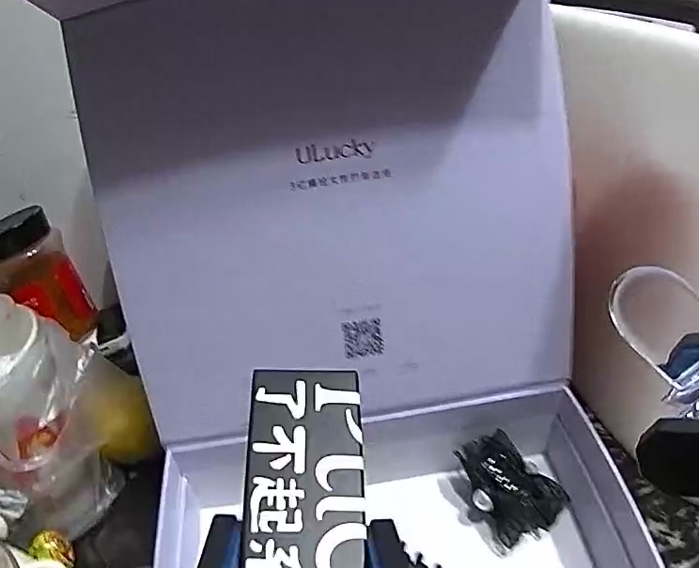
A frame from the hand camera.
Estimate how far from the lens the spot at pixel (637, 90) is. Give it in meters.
0.251 m, roughly.
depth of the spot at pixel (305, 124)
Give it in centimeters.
Maybe 24.9 cm.
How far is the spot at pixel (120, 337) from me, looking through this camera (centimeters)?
Roughly 42.0 cm from the viewpoint.
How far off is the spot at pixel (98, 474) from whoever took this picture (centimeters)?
Maybe 31.6 cm.
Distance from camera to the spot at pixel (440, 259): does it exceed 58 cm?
No.
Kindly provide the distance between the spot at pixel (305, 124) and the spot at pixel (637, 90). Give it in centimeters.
I'd say 16.3 cm.
